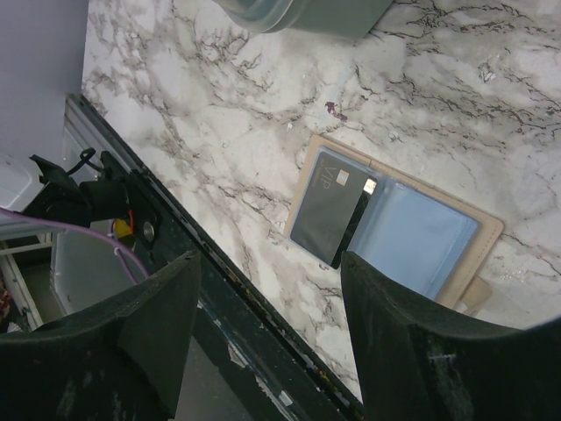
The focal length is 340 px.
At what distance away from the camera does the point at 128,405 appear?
0.078 metres

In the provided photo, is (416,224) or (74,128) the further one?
(74,128)

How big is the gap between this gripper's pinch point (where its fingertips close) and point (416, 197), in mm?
141

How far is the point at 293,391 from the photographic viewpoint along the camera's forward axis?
37.1 cm

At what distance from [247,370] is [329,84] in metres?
0.332

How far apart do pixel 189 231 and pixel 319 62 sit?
28.3 centimetres

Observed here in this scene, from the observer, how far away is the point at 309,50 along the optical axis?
0.957 feet

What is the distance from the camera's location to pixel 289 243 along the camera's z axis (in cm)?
34.0

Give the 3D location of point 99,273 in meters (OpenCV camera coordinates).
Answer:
(-0.375, 0.123, 0.696)

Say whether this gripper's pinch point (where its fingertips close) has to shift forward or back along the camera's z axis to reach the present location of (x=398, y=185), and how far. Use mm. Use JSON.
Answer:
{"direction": "forward", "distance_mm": 100}

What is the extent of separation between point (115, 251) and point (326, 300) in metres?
0.448

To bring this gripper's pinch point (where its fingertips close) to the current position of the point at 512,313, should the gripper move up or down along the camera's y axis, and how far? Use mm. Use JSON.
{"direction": "down", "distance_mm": 46}

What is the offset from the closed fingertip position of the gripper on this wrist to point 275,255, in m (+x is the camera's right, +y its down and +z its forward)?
(-0.002, 0.025, 0.207)

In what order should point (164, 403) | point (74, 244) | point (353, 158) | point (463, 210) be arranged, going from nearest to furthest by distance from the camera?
point (164, 403), point (463, 210), point (353, 158), point (74, 244)

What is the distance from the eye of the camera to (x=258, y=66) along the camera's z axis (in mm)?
334

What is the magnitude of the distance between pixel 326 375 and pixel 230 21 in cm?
37.1

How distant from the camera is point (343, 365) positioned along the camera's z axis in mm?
319

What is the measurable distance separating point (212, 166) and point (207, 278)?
147mm

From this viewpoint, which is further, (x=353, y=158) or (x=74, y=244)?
(x=74, y=244)

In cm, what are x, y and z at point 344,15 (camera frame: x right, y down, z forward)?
(3.8, -12.3, 21.2)

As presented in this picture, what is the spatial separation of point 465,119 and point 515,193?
56 mm

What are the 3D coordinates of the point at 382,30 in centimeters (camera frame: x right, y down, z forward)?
(7.3, -13.3, 24.9)

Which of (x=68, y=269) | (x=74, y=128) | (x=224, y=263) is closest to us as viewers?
(x=224, y=263)

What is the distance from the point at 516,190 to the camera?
0.685ft

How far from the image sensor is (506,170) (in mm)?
211

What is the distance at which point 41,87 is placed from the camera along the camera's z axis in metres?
0.638

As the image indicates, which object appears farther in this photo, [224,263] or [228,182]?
[224,263]
